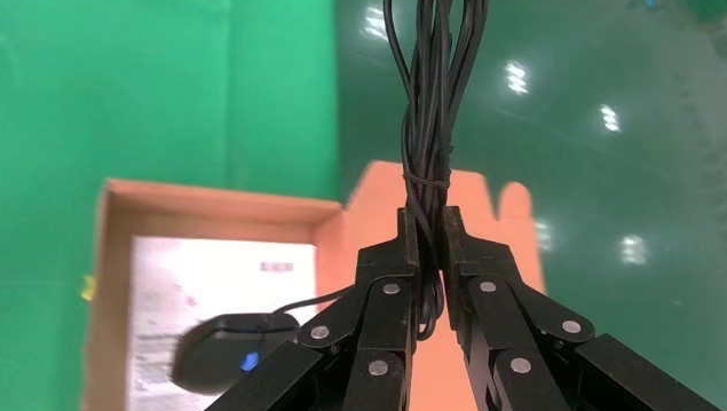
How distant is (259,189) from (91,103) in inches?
5.67

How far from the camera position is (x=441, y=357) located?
0.416 m

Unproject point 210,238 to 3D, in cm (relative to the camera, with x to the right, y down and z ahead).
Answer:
(-12.2, 2.7, 40.9)

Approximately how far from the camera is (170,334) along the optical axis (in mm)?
372

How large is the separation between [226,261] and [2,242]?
0.476 feet

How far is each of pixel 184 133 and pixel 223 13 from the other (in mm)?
137

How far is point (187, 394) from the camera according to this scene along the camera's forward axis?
36.6 cm

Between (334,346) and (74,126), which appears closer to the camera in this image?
(334,346)

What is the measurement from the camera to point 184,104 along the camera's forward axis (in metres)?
0.442

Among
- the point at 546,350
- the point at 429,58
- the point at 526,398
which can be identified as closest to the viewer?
the point at 526,398

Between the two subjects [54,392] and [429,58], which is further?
[54,392]

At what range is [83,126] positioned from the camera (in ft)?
1.287

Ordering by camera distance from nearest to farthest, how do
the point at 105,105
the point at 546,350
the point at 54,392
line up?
the point at 546,350 < the point at 54,392 < the point at 105,105

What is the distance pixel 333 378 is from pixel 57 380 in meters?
0.317

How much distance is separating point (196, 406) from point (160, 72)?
0.898 ft

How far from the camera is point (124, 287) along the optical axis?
0.368 metres

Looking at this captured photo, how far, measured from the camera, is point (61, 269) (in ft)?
1.169

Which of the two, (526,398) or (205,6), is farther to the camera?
(205,6)

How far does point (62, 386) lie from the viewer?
1.104 feet

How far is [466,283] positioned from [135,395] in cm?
31.4

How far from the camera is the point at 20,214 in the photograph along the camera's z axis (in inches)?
13.89

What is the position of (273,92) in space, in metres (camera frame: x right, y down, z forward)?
(-0.086, -0.109, 0.494)

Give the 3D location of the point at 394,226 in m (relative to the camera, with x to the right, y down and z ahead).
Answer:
(0.027, 0.018, 0.420)
